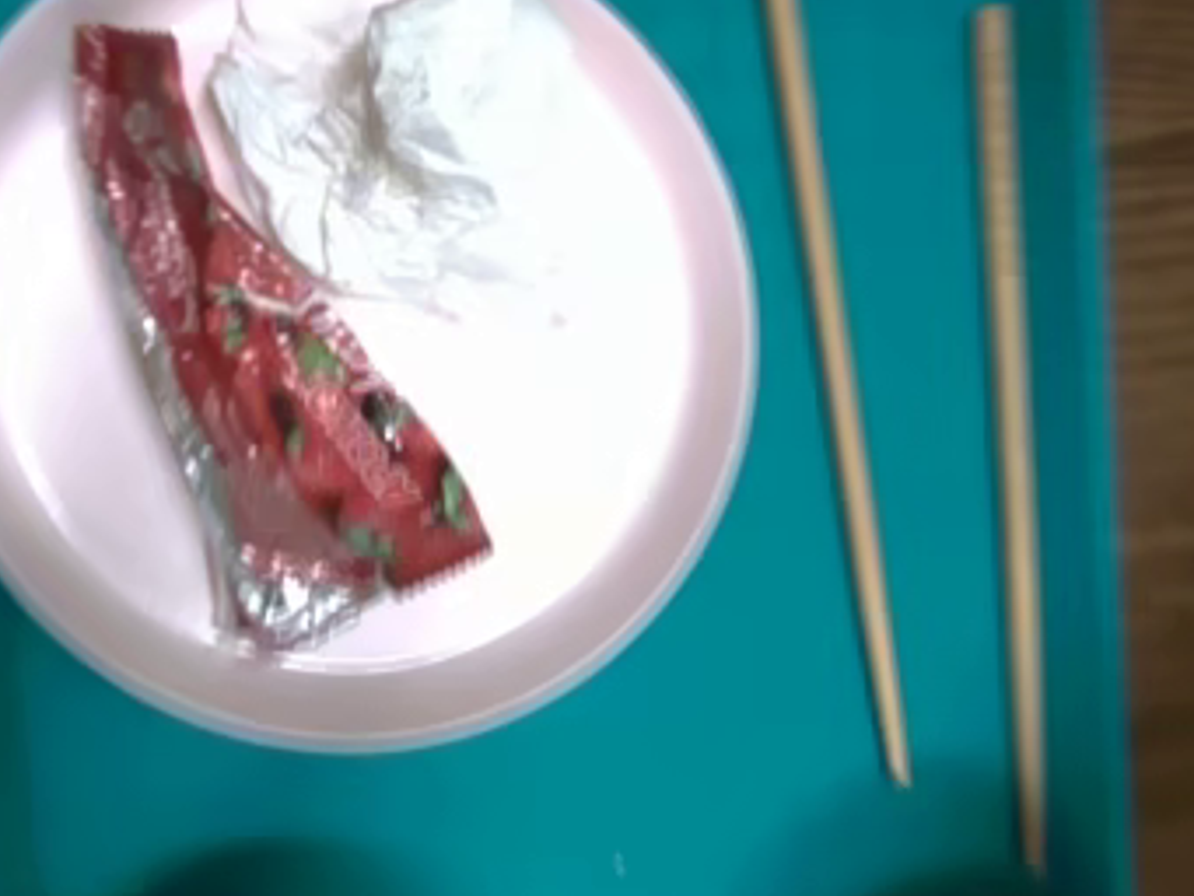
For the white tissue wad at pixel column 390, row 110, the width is 3 inches.
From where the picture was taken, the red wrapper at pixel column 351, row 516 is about 10 inches away.
